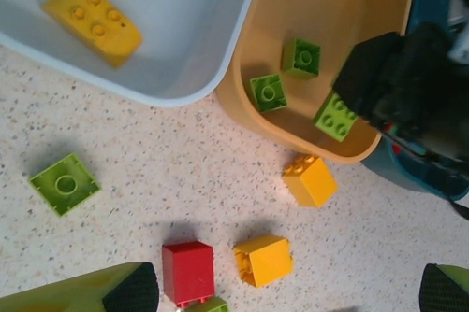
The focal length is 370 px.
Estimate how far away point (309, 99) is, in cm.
38.1
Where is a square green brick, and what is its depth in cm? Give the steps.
Location: (65, 182)
Edges: (51, 165), (78, 203)
Size in pixels = √((78 − 51)² + (203 − 165)²) = 47 px
True size ≈ 3.1 cm
Depth = focal length × true size ÷ size in pixels = 370 × 3.1 ÷ 47 = 24.4 cm
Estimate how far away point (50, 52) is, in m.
0.256
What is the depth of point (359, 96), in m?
0.241
